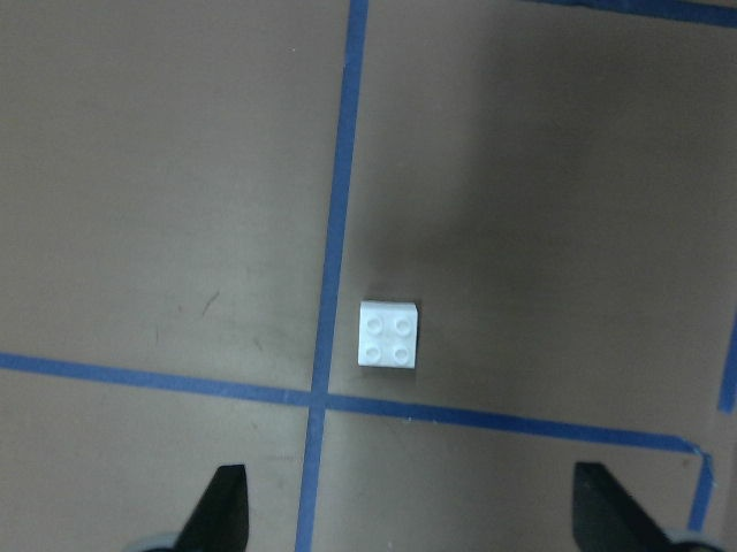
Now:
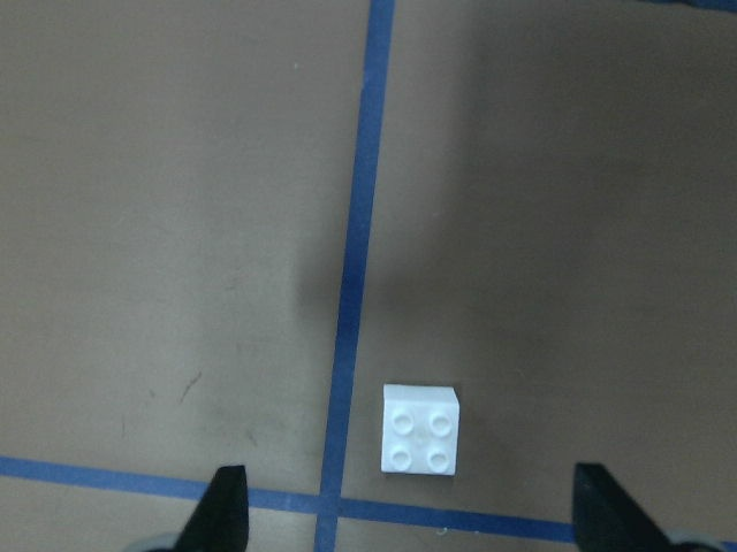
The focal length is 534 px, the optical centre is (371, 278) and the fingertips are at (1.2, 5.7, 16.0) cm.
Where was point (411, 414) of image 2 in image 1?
[380, 318]
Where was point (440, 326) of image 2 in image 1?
[404, 254]
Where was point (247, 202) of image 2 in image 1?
[255, 155]
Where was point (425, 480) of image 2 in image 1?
[393, 376]
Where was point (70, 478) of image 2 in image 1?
[114, 378]
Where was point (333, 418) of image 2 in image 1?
[322, 328]
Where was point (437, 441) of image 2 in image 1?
[400, 339]
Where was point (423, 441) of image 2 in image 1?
[389, 340]
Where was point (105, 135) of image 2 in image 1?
[146, 102]
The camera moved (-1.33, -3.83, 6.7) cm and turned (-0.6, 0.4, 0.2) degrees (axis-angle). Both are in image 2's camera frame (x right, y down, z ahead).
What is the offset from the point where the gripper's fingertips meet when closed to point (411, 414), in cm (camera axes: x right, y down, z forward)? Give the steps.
In image 1: (380, 318)
Lens distortion: small
Corrected for the turn = (380, 318) rotated by (0.6, -0.4, -0.2) degrees = (376, 312)
Parallax in y = 312 - 414 = -102 px
Pixels from centre = 312 - 278 = 34 px
Depth = (focal length * move down - pixels from centre * move ahead) / parallax = (534 * (-3.83) - 34 * 6.7) / (-102) = (-2045.22 - 227.8) / (-102) = -2273.02 / (-102) = 22.3 cm
Right of the camera = (x - centre x) * depth / focal length = (411 - 371) * 22.3 / 534 = 1.7 cm
Down from the camera = (y - centre y) * depth / focal length = (414 - 278) * 22.3 / 534 = 5.7 cm
From the fingertips = (right, down, depth) - fingertips = (1.7, 5.7, 22.3) - (1.2, 5.7, 16.0) = (0.5, 0.0, 6.3) cm
If I closed now, would that point be between the fingertips? no
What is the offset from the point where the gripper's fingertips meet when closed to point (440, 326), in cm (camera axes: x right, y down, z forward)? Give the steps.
In image 1: (404, 254)
Lens distortion: small
Corrected for the turn = (404, 254) rotated by (0.6, -0.4, -0.2) degrees = (400, 248)
Parallax in y = 248 - 326 = -78 px
Pixels from centre = 248 - 278 = -30 px
Depth = (focal length * move down - pixels from centre * move ahead) / parallax = (534 * (-3.83) - (-30) * 6.7) / (-78) = (-2045.22 - (-201)) / (-78) = -1844.22 / (-78) = 23.6 cm
Right of the camera = (x - centre x) * depth / focal length = (440 - 371) * 23.6 / 534 = 3.0 cm
Down from the camera = (y - centre y) * depth / focal length = (326 - 278) * 23.6 / 534 = 2.1 cm
From the fingertips = (right, down, depth) - fingertips = (3.0, 2.1, 23.6) - (1.2, 5.7, 16.0) = (1.8, -3.6, 7.6) cm
If I closed now, would that point be between the fingertips? no
